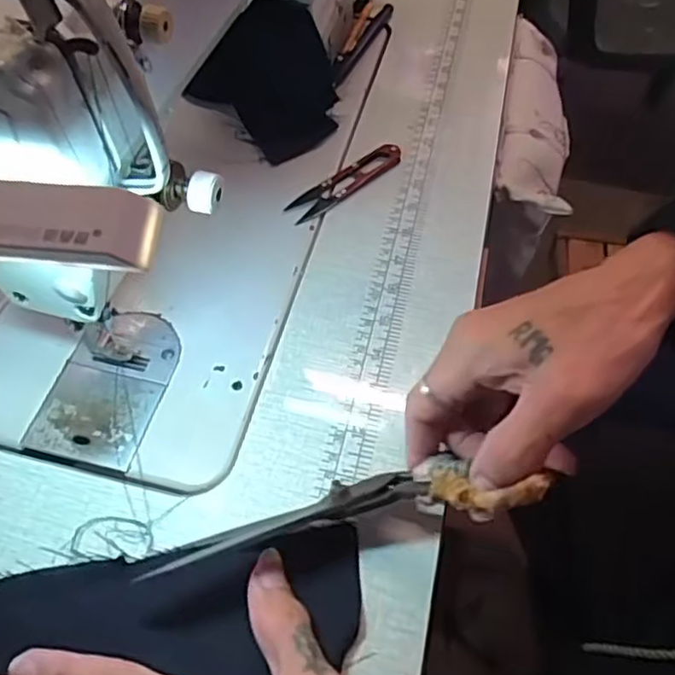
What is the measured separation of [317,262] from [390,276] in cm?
5.0

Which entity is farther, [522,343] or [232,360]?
[232,360]

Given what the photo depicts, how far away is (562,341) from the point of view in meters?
0.278

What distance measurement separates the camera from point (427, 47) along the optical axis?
0.710 metres

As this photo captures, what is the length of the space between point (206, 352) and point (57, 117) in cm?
19.8

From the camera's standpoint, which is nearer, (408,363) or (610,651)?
(408,363)

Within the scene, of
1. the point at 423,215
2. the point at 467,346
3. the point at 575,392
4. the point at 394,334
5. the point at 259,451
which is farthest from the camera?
the point at 423,215

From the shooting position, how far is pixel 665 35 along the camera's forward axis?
1238 millimetres

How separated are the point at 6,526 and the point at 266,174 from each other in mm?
282

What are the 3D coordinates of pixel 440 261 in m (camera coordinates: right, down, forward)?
(0.070, -0.053, 0.442)

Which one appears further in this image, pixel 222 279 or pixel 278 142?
pixel 278 142

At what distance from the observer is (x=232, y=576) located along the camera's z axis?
33.1cm

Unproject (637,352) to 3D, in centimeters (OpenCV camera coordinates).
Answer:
(12.3, 0.5, 27.3)

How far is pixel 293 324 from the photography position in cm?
41.4

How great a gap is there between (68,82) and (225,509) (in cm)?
22.0

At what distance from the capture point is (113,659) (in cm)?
30.6

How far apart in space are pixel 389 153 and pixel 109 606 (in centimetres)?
34.5

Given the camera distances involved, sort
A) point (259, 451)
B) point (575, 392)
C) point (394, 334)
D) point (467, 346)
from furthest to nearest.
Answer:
point (394, 334), point (259, 451), point (467, 346), point (575, 392)

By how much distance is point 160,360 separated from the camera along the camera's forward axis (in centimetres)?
40.2

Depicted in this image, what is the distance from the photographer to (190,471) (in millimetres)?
366

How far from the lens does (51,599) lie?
1.064ft

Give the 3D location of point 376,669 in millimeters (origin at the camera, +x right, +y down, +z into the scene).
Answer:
(18, 144, 313)

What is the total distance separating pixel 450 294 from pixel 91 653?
0.272 m
